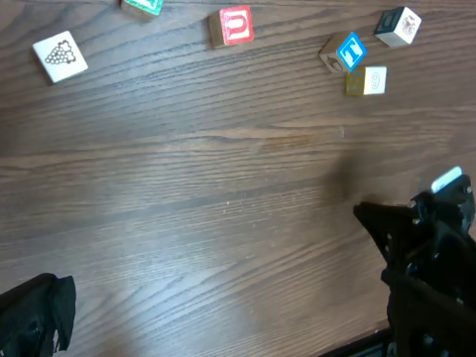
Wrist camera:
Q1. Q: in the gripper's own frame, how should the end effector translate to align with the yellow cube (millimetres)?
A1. 165 to the right, 13 up

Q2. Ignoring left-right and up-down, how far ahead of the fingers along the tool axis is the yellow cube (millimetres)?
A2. 300

